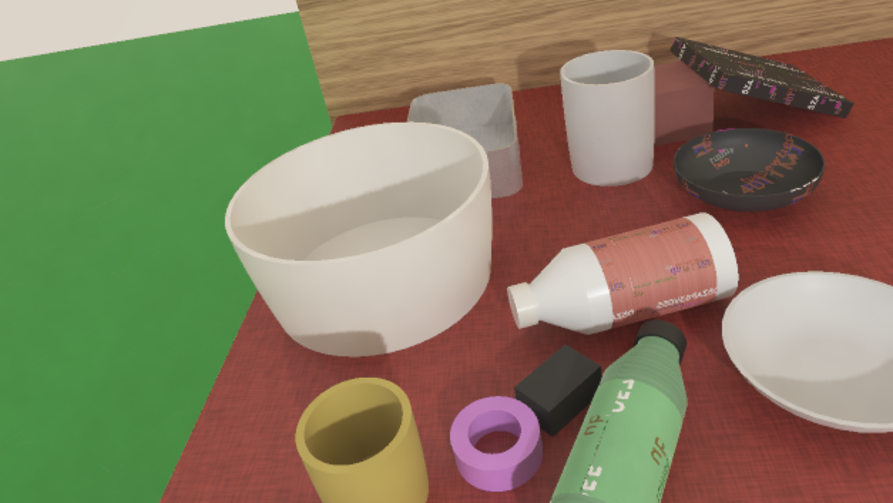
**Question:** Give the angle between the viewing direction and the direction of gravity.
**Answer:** 55°.

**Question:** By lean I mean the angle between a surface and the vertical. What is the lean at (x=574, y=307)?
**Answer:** 15°.

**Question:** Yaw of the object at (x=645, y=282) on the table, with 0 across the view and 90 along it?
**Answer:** 11°.

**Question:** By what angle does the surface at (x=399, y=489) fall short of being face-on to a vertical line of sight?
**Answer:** 88°.

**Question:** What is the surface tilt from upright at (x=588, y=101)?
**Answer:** 0°.

